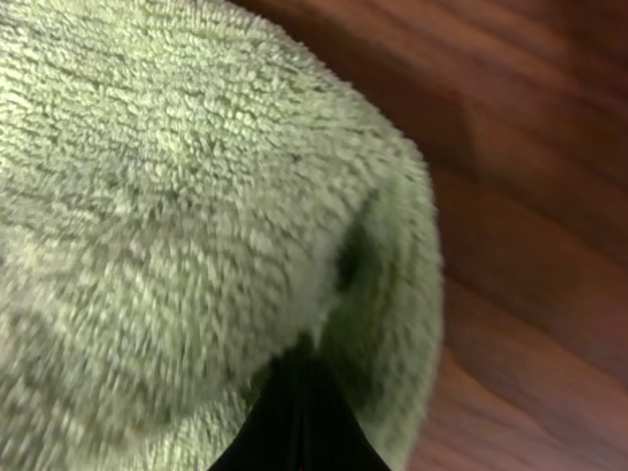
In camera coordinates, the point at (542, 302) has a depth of 112 mm.
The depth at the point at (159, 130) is 97 mm.
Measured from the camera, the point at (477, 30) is 100 mm away.
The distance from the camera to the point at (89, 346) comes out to 103 mm.
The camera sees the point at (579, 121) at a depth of 103 mm.
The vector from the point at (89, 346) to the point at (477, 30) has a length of 118 mm.
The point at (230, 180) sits 97 mm from the camera.
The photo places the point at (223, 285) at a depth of 98 mm.
